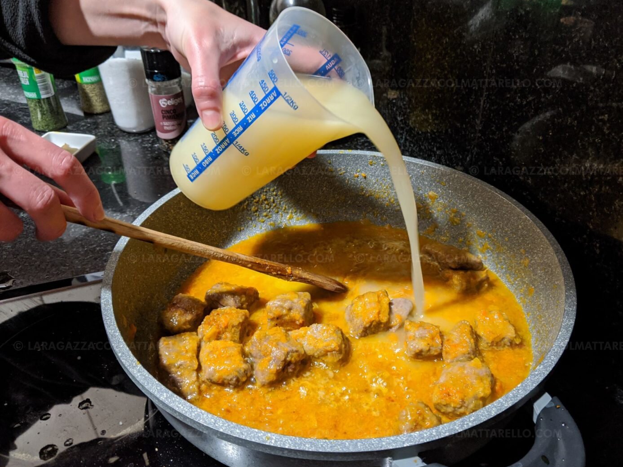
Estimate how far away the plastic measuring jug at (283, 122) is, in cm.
39.3
